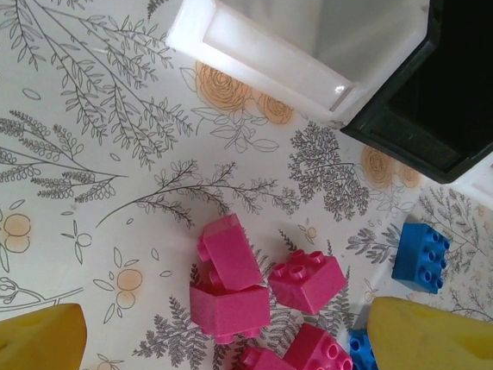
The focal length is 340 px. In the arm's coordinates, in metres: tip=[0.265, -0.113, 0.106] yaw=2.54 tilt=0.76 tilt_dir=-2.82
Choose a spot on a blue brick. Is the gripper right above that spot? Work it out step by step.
Blue brick: at (421, 254)
Spot straight below the gripper: (138, 283)
Offset right in the image: about 0.214 m
Offset up in the image: about 0.006 m
Image right, in the arm's axes = (cos(yaw), sin(yaw)) = (cos(2.54), sin(2.54)) = (-0.824, 0.566)
Image up, in the arm's axes = (-sin(yaw), cos(yaw)) = (-0.566, -0.824)
Move = offset right * image right + offset up * image up = 0.214 * (-0.824, 0.566) + 0.006 * (-0.566, -0.824) = (-0.180, 0.116) m
Goal = tip + move = (0.265, -0.113) + (-0.180, 0.116) = (0.085, 0.003) m
Distance to move = sqrt((-0.180)^2 + 0.116^2) = 0.214 m
Lined up (within 0.02 m)? 0.214 >= 0.02, so no
